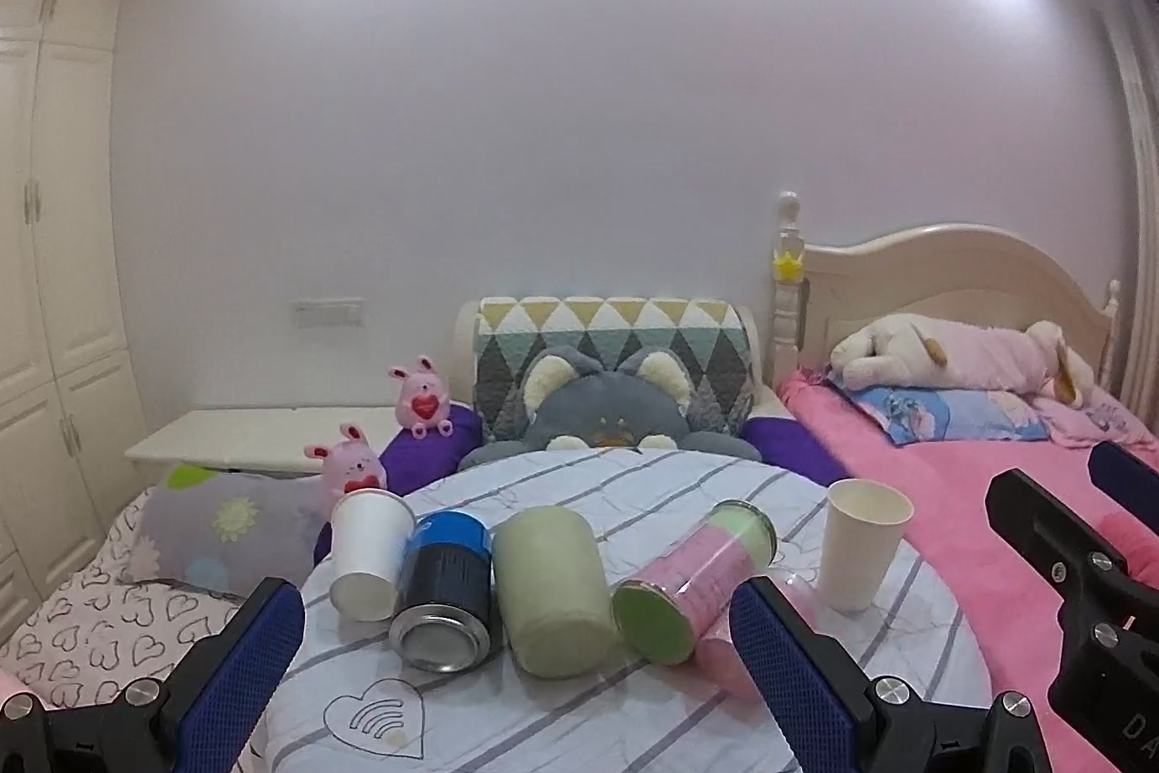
- Of the two upright gridlines in a rule-of-thirds overlay, which one, right or left, is more distant from the white paper cup?
- Right.
- A pointer held at the white paper cup should indicate the pale green cylinder @ (556, 590). Which way in the image does it aim horizontally, left or right?
- Right.
